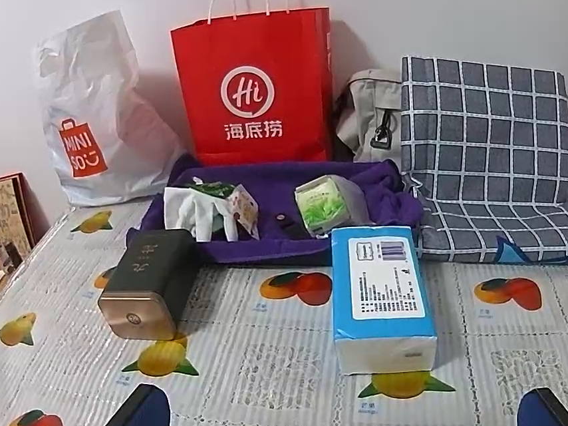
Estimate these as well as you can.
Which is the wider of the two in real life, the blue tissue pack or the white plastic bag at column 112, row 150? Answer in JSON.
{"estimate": "white plastic bag"}
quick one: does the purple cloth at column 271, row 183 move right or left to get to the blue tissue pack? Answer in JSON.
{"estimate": "right"}
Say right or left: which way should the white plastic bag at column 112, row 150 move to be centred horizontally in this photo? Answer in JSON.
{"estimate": "right"}
